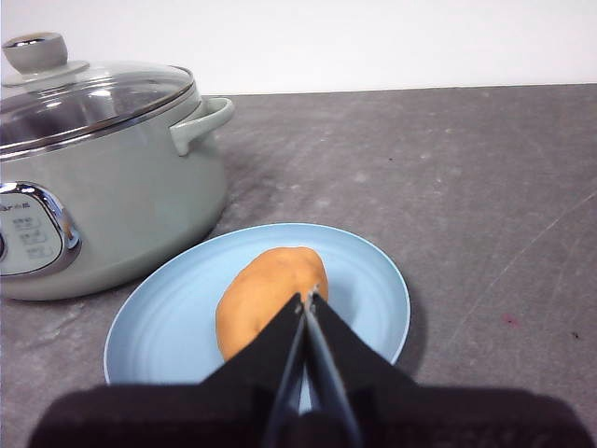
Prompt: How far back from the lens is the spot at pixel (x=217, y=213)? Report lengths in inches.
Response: ~15.8 in.

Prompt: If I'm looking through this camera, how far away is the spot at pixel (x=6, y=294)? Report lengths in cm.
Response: ~33.3 cm.

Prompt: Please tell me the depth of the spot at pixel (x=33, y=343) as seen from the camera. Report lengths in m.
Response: ~0.317 m.

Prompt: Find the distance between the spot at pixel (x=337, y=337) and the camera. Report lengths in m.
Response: ~0.099 m.

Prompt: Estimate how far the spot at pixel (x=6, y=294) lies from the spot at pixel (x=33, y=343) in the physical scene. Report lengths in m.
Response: ~0.049 m.

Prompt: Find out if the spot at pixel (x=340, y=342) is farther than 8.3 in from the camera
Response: No.

